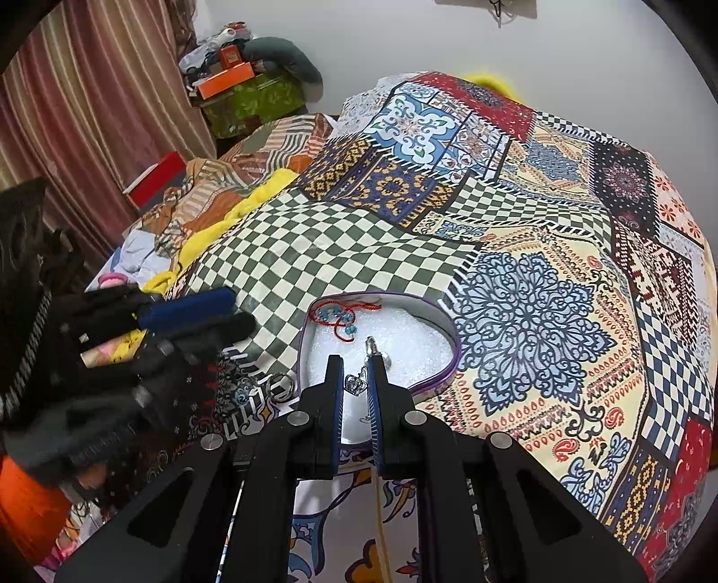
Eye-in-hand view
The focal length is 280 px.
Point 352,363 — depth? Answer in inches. The depth is 6.6 inches.
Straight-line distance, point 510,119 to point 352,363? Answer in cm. Roughly 55.5 centimetres in a straight line.
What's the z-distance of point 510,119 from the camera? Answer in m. About 0.397 metres from the camera.
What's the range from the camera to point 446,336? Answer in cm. Roughly 15.5 centimetres from the viewpoint.
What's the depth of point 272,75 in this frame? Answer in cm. It's 106.9 centimetres away.
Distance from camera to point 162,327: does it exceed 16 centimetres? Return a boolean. false
